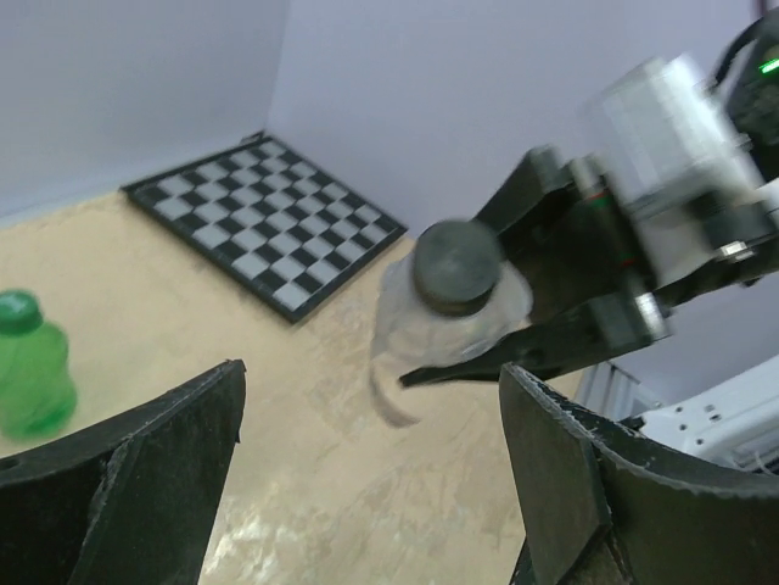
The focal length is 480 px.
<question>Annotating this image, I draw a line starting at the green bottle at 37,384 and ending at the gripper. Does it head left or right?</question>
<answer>right</answer>
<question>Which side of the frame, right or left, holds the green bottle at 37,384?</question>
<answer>left</answer>
